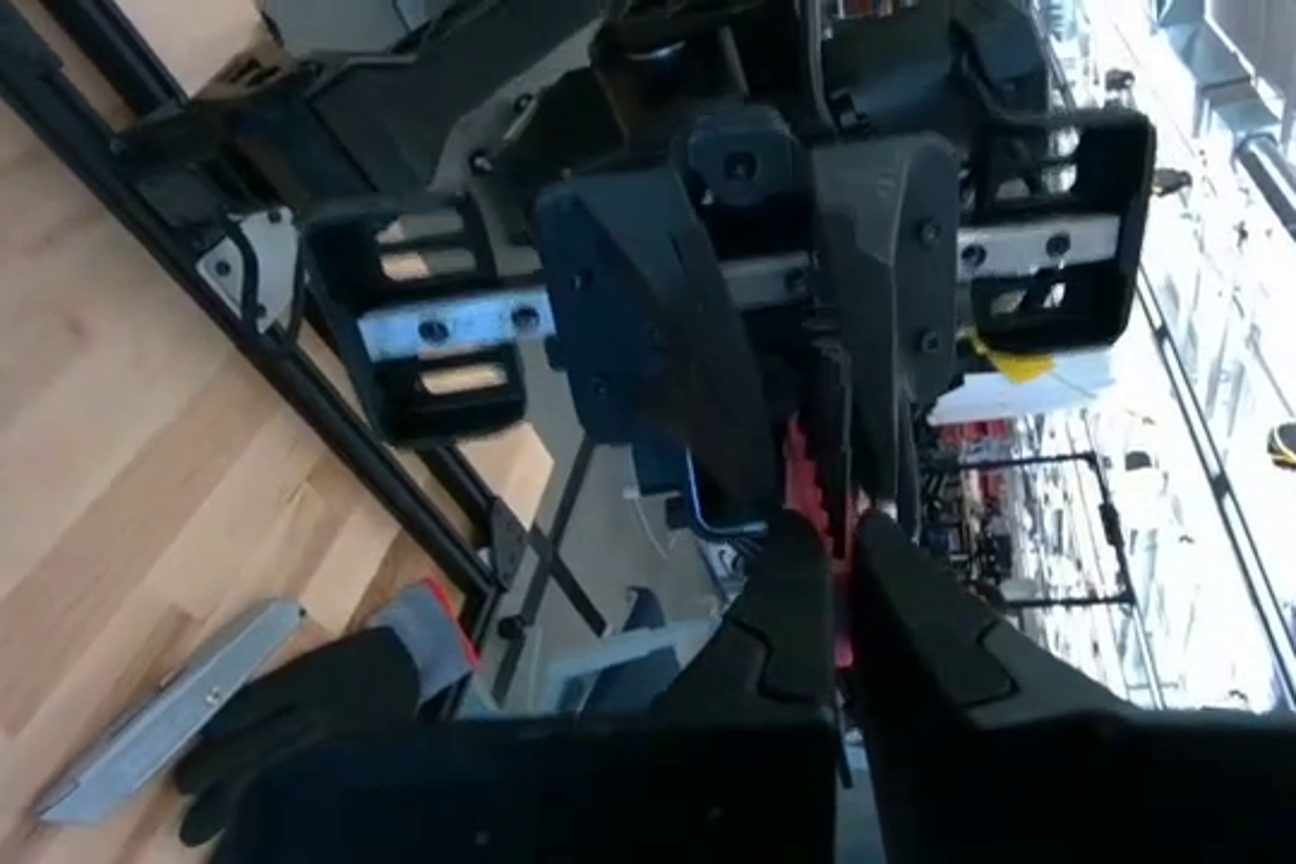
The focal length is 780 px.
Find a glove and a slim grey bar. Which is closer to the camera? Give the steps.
Glove: at (356, 704), depth ≈ 51.1 cm
Slim grey bar: at (174, 704), depth ≈ 39.5 cm
Comparison: 39.5 < 51.1
Closer to the camera: slim grey bar
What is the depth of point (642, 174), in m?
0.15
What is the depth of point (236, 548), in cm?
45.7
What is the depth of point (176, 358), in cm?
43.6
